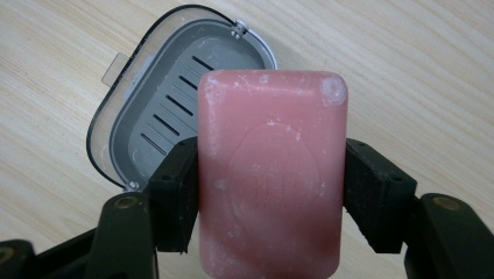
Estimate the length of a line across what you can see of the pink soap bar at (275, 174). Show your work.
Actual size: about 4.9 cm
Edges: (199, 174), (343, 174)
Size in pixels = 343 - 199 = 144 px
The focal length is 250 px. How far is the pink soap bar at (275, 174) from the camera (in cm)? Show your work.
Depth = focal length * actual size / size in pixels = 250 * 4.9 / 144 = 8.5 cm
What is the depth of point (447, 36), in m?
0.198
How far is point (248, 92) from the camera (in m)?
0.081
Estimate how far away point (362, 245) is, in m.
0.208
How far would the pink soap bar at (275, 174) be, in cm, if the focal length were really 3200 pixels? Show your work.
Depth = focal length * actual size / size in pixels = 3200 * 4.9 / 144 = 108.9 cm
